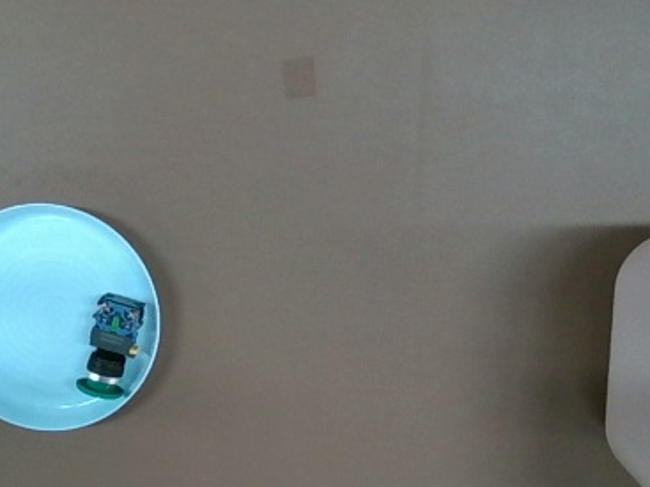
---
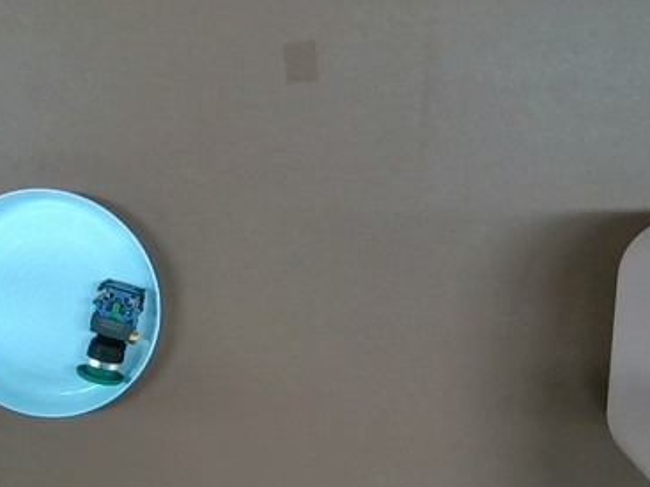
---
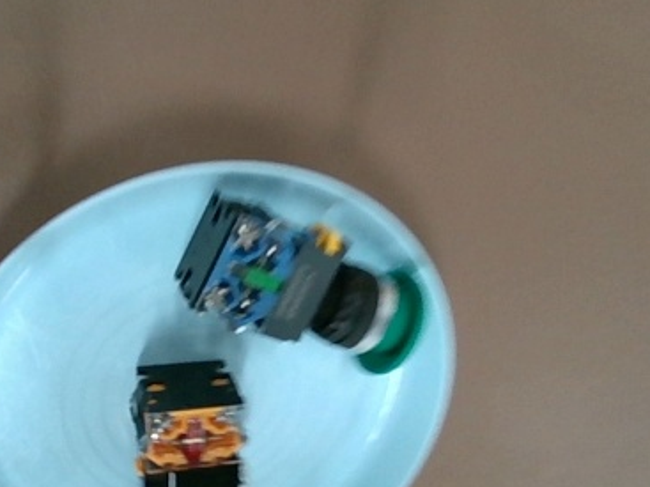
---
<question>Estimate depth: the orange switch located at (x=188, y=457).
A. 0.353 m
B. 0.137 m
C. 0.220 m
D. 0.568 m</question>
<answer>C</answer>
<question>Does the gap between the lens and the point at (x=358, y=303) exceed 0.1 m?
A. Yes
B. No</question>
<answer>A</answer>
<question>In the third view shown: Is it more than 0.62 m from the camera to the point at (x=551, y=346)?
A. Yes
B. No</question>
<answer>B</answer>
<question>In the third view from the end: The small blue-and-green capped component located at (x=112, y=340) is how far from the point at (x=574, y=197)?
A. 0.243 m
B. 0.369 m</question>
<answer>B</answer>
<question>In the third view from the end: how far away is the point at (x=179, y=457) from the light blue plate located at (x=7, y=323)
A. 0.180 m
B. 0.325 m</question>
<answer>A</answer>
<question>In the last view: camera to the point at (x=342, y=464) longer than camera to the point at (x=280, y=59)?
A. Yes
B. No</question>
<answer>A</answer>
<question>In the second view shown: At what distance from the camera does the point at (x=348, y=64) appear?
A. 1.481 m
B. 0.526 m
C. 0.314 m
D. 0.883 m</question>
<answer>B</answer>
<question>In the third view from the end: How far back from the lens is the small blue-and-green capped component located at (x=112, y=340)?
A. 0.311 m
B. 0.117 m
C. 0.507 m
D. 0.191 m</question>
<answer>C</answer>
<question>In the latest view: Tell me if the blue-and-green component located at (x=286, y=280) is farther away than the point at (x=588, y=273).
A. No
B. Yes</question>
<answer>A</answer>
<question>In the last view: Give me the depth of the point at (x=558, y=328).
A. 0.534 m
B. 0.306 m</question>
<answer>B</answer>
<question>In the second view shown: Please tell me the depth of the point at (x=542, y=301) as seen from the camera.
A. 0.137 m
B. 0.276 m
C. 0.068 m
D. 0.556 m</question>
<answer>D</answer>
